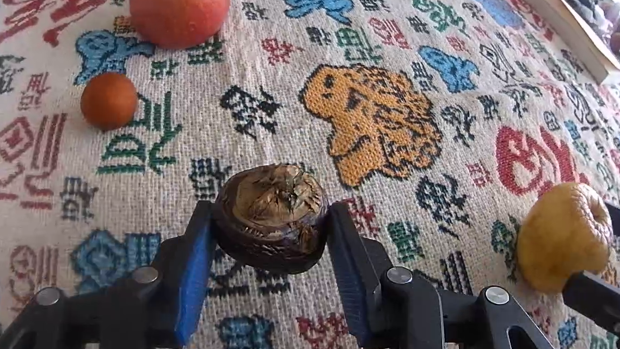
Seen from the camera, which direction should I sweep my arm to get from the dark brown wrinkled fruit at (269, 228) over to the small orange fruit at (109, 101): right or left?
left
Which way would a fan aimed from the small orange fruit at (109, 101) at the dark brown wrinkled fruit at (269, 228) push the air, left or right as seen by the camera?
right
If the photo is trimmed a little at a time from the top, which of the dark brown wrinkled fruit at (269, 228) or the small orange fruit at (109, 101) gets cut off first?
the small orange fruit
Which of the dark brown wrinkled fruit at (269, 228) or the small orange fruit at (109, 101) would a ball rolled straight from the camera at constant speed take longer to hit, if aimed at each in turn?
the small orange fruit
If a flash went off at the camera, which object would its light reach first, the dark brown wrinkled fruit at (269, 228) or the small orange fruit at (109, 101)?
the dark brown wrinkled fruit
